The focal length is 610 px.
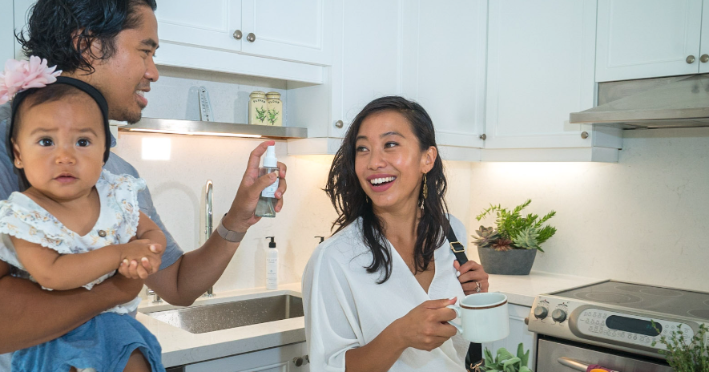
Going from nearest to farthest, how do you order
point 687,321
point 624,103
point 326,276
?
point 326,276, point 687,321, point 624,103

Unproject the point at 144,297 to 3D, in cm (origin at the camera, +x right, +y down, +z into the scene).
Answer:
(-84, 44, 241)

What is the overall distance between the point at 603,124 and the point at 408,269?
169cm

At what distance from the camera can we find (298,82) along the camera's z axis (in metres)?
2.66

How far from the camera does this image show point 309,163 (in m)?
2.96

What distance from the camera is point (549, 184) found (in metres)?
3.28

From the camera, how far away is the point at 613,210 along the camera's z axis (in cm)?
307

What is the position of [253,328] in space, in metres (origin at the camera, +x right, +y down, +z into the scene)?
(-0.35, 0.49, 2.10)

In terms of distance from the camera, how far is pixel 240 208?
1363 mm

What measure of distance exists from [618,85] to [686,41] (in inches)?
12.5

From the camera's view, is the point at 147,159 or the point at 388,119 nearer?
the point at 388,119

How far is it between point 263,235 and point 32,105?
192cm

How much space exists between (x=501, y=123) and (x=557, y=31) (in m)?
0.51

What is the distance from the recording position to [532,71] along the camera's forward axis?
303 cm

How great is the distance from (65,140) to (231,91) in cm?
171

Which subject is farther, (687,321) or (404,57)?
(404,57)

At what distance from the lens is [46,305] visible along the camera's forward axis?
917 millimetres

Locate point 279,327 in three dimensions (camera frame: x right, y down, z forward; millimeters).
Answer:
(-264, 494, 2116)

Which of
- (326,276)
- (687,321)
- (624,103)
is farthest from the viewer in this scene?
(624,103)

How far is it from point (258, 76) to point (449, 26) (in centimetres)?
111

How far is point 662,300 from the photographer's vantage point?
2.58 metres

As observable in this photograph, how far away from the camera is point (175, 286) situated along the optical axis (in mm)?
1383
